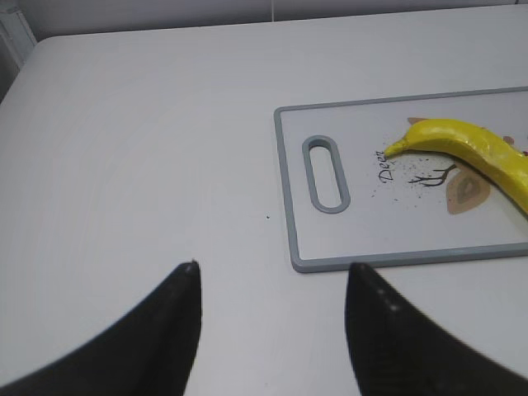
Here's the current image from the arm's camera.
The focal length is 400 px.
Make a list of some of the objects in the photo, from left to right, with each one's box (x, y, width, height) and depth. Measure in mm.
white cutting board: [275, 88, 253, 183]; 398 mm
yellow banana: [384, 119, 144, 95]; 414 mm

